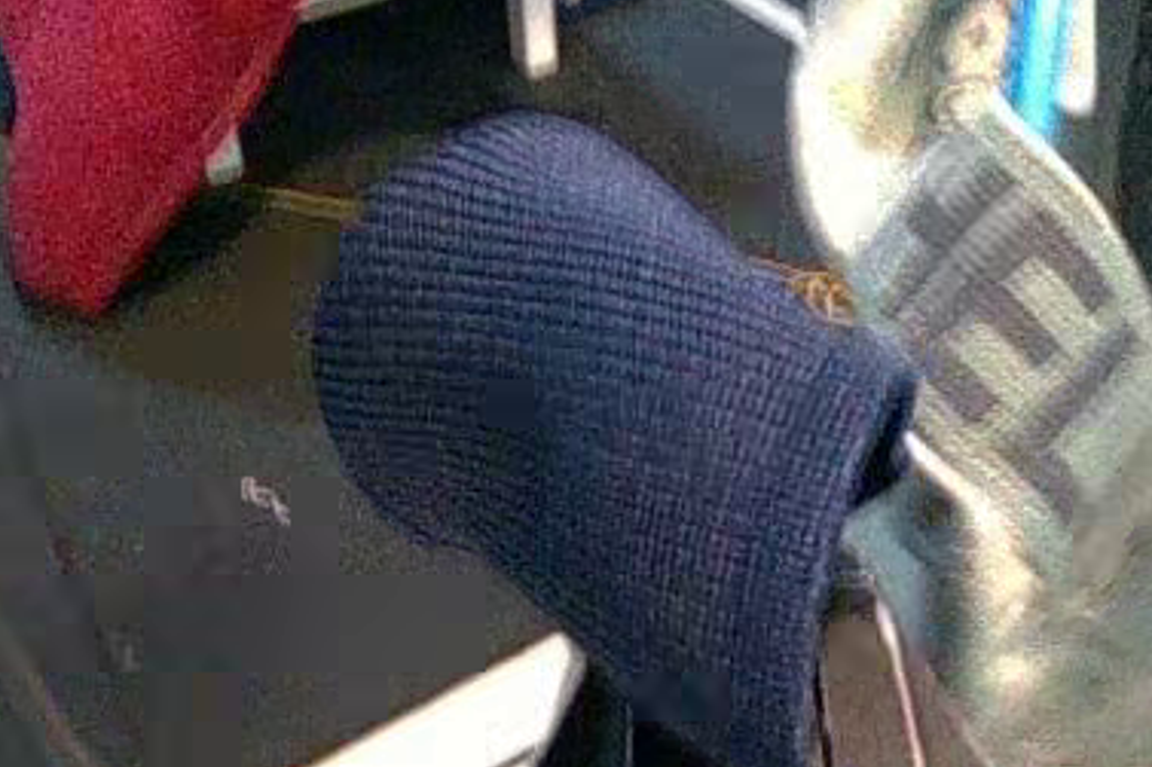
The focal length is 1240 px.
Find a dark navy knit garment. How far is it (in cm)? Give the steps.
Pixel: (576, 392)
Endpoints: (554, 616), (901, 361)
Apparent size = √((901 − 554)² + (616 − 361)²) = 431 px
Real size ≈ 2.7 cm
Depth = focal length × real size ÷ apparent size = 1240 × 2.7 ÷ 431 = 7.8 cm
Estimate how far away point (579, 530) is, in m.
0.077
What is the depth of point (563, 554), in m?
0.078
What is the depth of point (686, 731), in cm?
7.4
